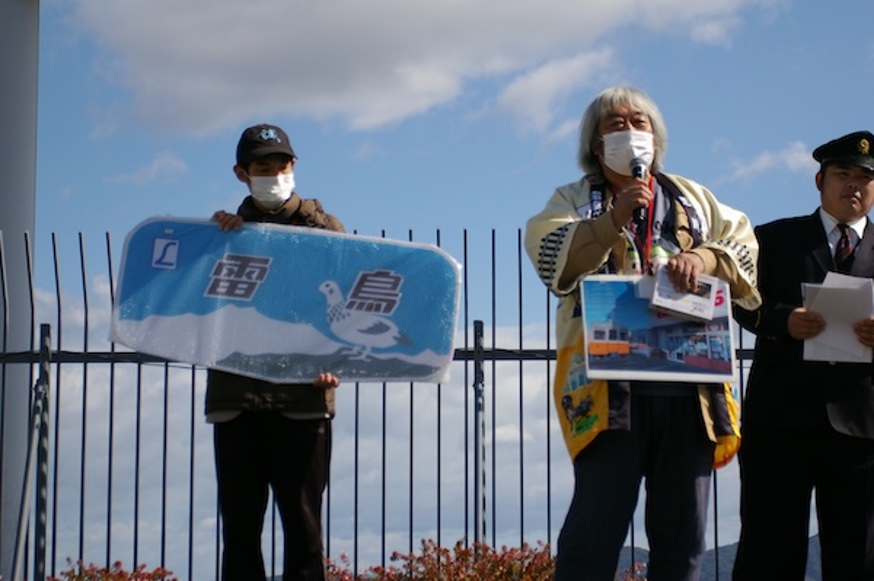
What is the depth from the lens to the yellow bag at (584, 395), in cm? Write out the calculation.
Opposite edges: (582, 331), (572, 459)
Real size parallel to the image plane ~ 35.5 cm
Size in pixels = sqrt((582 - 572)**2 + (459 - 331)**2) = 128 px
Focal length ~ 2270 px
Distance = focal length * real size / size in pixels = 2270 * 35.5 / 128 = 629.6 cm
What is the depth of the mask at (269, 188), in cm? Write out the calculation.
Opposite edges: (249, 187), (294, 187)
Real size parallel to the image plane ~ 12.8 cm
Size in pixels = 294 - 249 = 45 px
Distance = focal length * real size / size in pixels = 2270 * 12.8 / 45 = 645.7 cm
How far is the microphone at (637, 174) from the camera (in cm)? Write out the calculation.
Opposite edges: (637, 157), (640, 223)
Real size parallel to the image plane ~ 17.7 cm
Size in pixels = sqrt((640 - 637)**2 + (223 - 157)**2) = 66 px
Distance = focal length * real size / size in pixels = 2270 * 17.7 / 66 = 608.8 cm
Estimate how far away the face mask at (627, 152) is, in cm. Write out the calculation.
Opposite edges: (603, 154), (654, 154)
Real size parallel to the image plane ~ 14.0 cm
Size in pixels = 654 - 603 = 51 px
Distance = focal length * real size / size in pixels = 2270 * 14.0 / 51 = 623.1 cm
